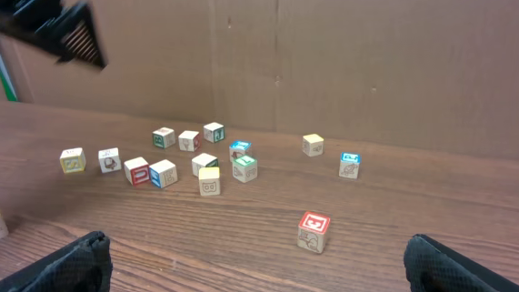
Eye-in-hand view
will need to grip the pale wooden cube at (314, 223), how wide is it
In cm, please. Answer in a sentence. A grasp on the pale wooden cube at (314, 223) requires a jaw opening of about 3.1 centimeters.
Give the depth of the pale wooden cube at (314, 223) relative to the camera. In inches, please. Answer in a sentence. Along the camera's viewing axis, the pale wooden cube at (314, 223) is 13.2 inches out.
